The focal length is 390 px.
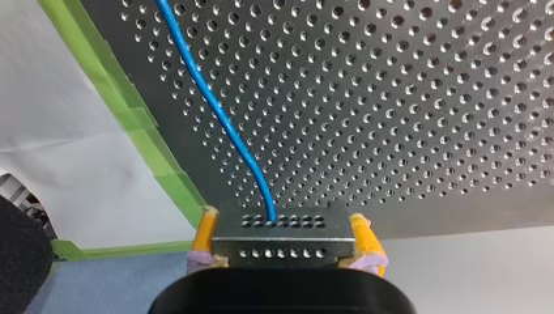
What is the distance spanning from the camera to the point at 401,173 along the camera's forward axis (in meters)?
0.392

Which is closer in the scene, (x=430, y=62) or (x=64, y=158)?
(x=430, y=62)

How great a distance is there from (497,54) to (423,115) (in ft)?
0.240

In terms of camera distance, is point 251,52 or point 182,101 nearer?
point 251,52

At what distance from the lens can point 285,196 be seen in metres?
0.449

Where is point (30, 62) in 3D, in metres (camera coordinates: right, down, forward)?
(-0.238, -0.101, 0.378)

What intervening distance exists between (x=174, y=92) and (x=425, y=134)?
0.767 feet

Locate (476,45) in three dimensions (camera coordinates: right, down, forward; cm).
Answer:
(14.4, -8.9, 28.8)

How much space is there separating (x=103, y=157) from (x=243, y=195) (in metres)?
0.166

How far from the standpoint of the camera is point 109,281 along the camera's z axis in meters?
0.702

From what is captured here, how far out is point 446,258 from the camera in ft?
2.209

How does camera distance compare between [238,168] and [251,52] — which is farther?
[238,168]

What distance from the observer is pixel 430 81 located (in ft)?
1.039

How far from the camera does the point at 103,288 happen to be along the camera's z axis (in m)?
0.708

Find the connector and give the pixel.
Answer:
(281, 251)

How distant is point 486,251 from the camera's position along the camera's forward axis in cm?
65.4

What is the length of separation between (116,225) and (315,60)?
38.1 centimetres

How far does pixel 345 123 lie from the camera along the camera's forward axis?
14.38 inches

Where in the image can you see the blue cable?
(216,111)
